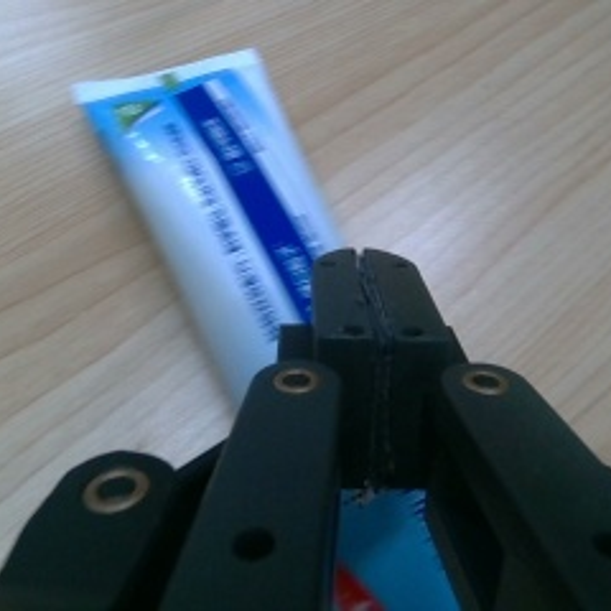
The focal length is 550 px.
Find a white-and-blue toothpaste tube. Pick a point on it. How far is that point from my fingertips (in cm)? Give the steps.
Where the fingertips would meet: pixel (372, 315), depth: about 11.2 cm
White-and-blue toothpaste tube: pixel (189, 126), depth: about 15.4 cm
Ahead = object depth - fingertip depth = 15.4 - 11.2 = 4.2 cm
Right of the fingertips: about -4.7 cm
Down from the fingertips: about -5.2 cm
Total distance = sqrt(ahead^2 + right^2 + down^2) = sqrt(4.2^2 + (-4.7)^2 + (-5.2)^2) = 8.2 cm
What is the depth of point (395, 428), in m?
0.08
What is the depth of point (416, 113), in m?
0.19
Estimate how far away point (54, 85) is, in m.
0.18
